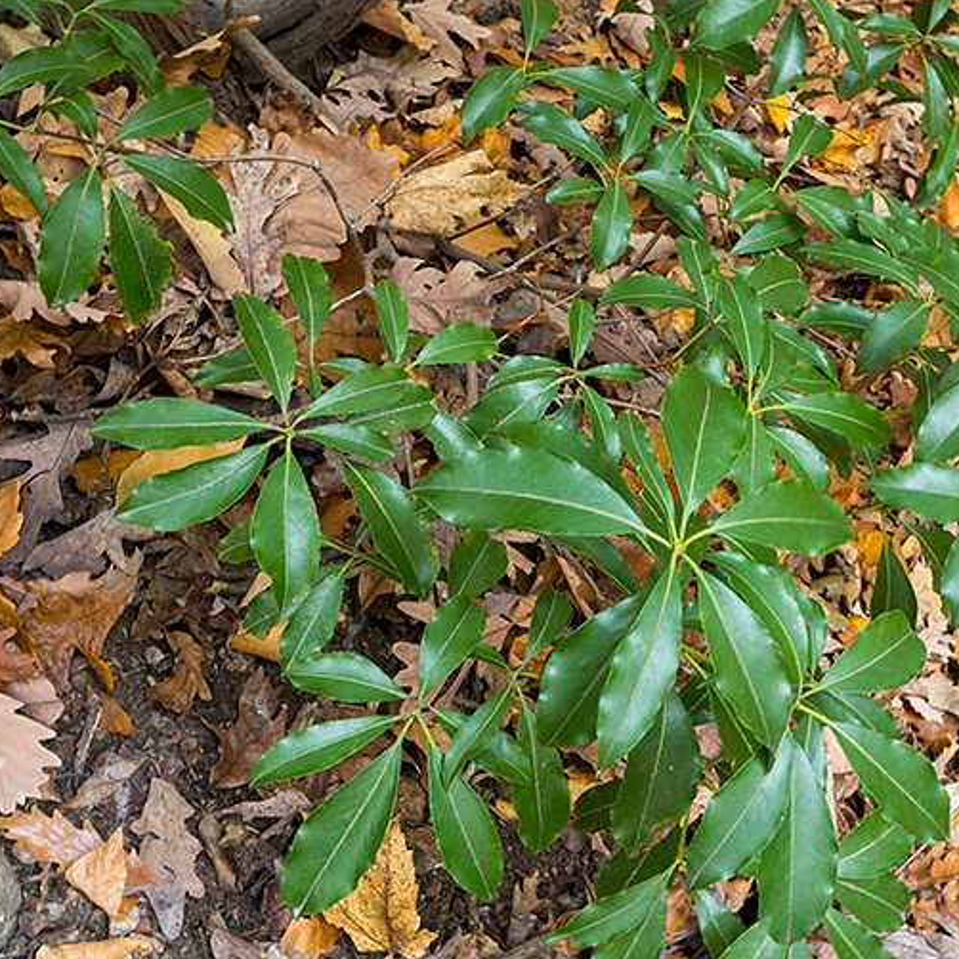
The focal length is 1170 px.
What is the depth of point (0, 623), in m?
0.695
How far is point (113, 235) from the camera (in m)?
0.623
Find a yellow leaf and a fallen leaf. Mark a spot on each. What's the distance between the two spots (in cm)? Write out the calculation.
Yellow leaf: at (384, 904), depth ≈ 72.1 cm
Fallen leaf: at (169, 856), depth ≈ 69.3 cm
Difference across the image ≈ 12.8 cm
Depth difference = 72.1 − 69.3 = 2.8 cm
Total distance = √(difference across the image² + depth difference²) = √(12.8² + 2.8²) = 13.1 cm
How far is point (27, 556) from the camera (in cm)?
72.5
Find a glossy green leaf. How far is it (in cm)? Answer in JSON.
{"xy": [526, 495], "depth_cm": 48.1}
